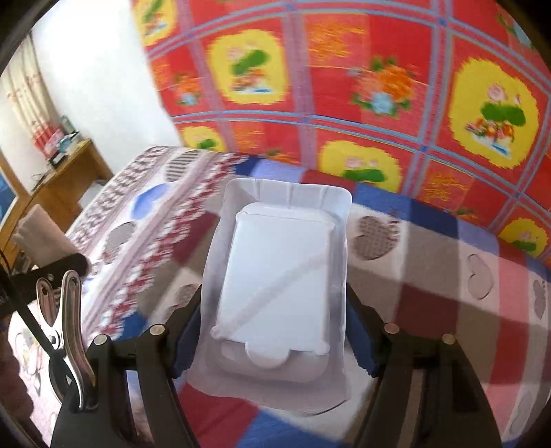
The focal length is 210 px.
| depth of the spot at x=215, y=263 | 12 cm. |
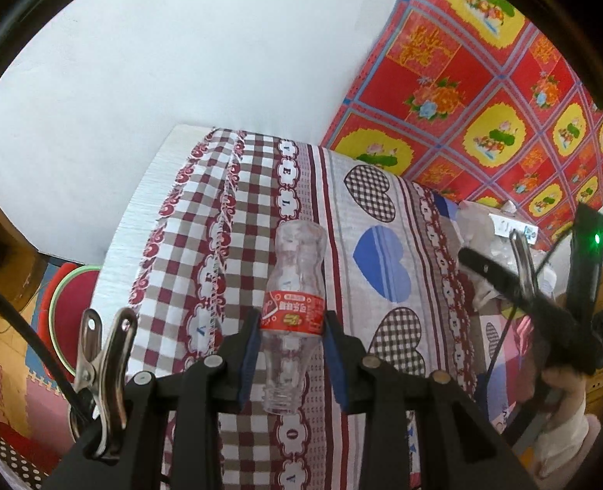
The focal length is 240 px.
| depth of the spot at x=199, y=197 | 20 cm. |
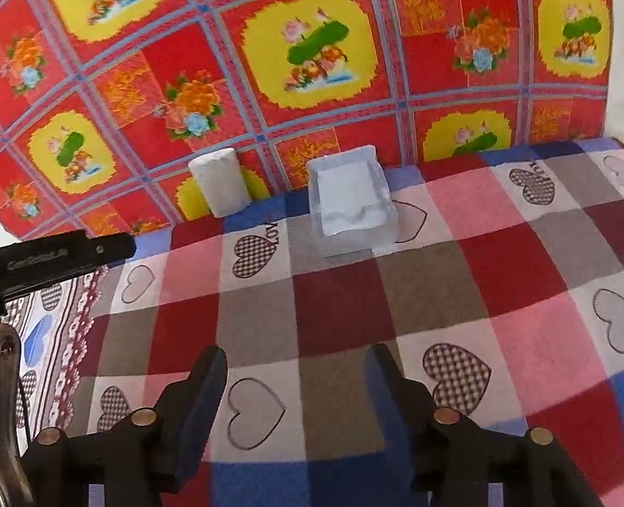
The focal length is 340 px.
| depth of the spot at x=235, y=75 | 27 cm. |
